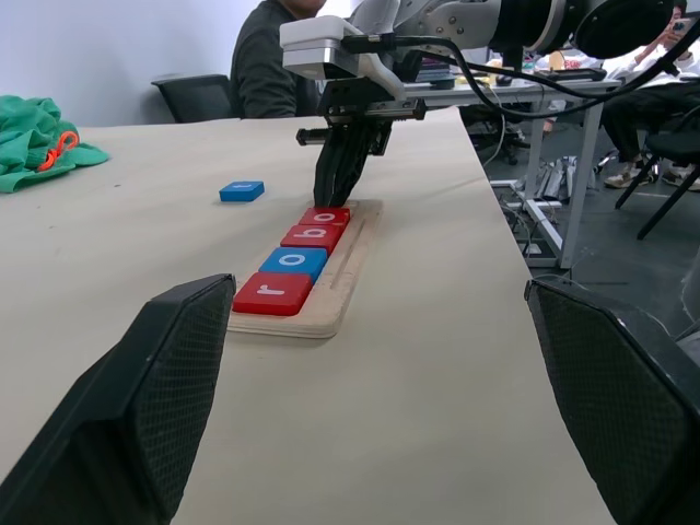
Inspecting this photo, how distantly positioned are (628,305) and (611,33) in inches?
12.85

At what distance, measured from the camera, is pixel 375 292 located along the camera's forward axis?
0.708ft

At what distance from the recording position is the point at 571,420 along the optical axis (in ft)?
0.267

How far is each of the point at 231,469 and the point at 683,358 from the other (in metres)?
0.099

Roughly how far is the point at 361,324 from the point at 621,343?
130 millimetres

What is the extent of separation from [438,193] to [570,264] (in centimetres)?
139.0

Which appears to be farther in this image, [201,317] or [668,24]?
[668,24]

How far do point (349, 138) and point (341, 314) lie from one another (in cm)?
16.1

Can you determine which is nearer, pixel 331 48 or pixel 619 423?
pixel 619 423

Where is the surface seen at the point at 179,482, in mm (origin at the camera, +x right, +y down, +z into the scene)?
(-28, 36, 71)

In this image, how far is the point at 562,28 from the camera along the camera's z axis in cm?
32.3

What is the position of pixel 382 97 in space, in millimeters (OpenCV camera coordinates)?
(23, -119, 304)

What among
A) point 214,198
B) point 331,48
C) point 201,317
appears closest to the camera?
point 201,317

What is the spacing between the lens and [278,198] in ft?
1.107

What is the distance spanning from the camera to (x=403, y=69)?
330 mm

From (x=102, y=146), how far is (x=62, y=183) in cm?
20.8

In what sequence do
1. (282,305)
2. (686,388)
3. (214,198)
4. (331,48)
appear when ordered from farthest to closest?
(214,198) → (331,48) → (282,305) → (686,388)

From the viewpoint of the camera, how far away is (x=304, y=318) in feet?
0.611

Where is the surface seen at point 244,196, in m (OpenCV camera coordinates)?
(-0.083, -0.054, 0.341)

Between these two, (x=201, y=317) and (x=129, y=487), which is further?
(x=201, y=317)

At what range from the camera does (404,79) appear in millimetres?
344

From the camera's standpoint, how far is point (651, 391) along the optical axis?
0.060 meters

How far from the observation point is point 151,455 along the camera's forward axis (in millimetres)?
60
